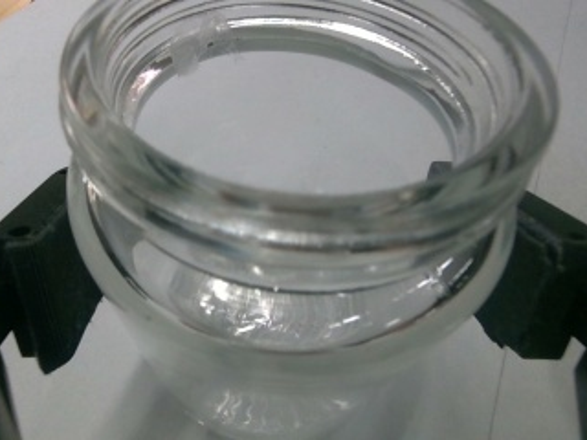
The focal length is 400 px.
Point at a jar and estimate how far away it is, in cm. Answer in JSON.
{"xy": [263, 162], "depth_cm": 18.0}
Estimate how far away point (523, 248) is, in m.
0.07
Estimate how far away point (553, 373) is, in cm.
12.7
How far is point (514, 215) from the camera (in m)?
0.08
